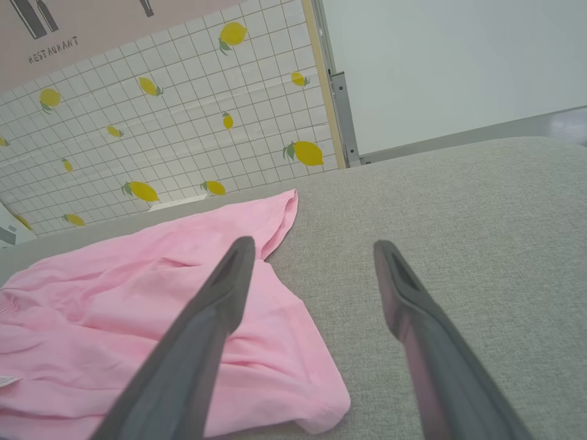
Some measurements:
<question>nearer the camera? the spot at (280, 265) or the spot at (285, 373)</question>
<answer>spot at (285, 373)</answer>
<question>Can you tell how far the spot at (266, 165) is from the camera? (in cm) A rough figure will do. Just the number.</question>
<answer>96</answer>
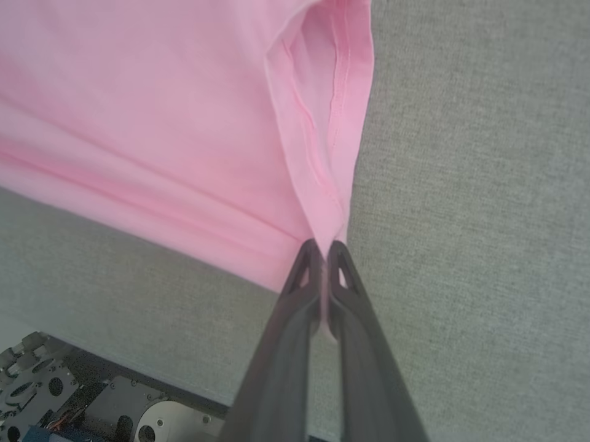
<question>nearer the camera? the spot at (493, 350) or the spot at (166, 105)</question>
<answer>spot at (493, 350)</answer>
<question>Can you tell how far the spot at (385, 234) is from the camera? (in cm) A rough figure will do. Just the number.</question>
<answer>15</answer>
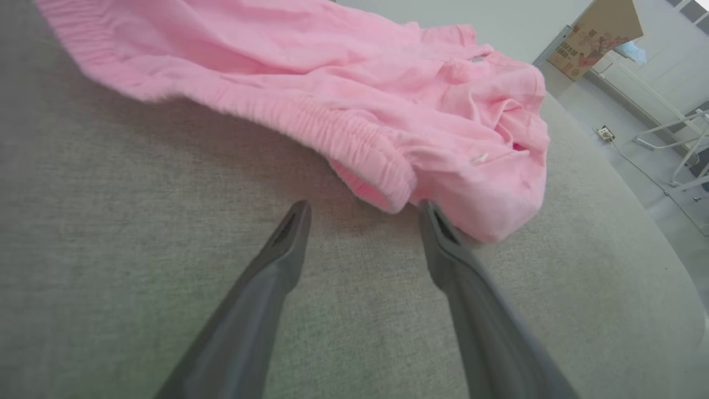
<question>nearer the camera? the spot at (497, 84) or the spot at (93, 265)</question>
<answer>spot at (93, 265)</answer>
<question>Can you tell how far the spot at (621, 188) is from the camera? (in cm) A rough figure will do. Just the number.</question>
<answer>34</answer>
